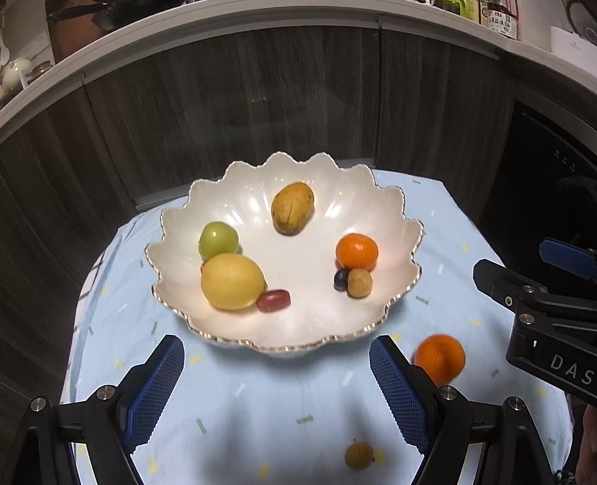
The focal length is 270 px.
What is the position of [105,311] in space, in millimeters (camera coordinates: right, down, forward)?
(-238, 81, 261)

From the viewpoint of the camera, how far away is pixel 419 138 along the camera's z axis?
1.868ft

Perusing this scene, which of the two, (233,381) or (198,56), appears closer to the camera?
(233,381)

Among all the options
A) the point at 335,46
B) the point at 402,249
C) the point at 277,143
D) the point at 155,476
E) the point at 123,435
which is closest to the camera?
the point at 123,435

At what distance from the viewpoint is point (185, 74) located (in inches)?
15.61

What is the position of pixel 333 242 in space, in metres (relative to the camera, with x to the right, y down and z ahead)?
(0.043, 0.000, 0.326)

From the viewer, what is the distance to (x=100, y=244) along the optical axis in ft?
1.995

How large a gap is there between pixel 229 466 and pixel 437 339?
8.07 inches

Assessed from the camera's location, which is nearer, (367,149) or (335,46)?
(335,46)

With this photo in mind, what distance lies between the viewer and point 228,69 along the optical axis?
40.9cm

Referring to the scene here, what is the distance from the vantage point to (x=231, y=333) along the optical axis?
0.230 m

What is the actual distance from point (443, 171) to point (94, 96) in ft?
2.799

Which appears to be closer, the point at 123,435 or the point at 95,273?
the point at 123,435

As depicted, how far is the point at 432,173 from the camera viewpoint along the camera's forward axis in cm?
64.5

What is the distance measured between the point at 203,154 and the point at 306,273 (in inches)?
14.91

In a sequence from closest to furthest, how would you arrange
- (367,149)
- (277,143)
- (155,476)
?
(155,476) < (277,143) < (367,149)

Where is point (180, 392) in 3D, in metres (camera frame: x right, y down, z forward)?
(-0.107, 0.136, 0.199)

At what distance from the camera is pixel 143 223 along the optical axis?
15.03 inches

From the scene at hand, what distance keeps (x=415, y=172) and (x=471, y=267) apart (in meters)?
0.423

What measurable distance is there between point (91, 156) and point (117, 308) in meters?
0.408

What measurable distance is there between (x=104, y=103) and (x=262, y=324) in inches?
20.60

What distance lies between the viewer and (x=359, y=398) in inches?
7.72

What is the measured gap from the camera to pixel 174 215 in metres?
0.298
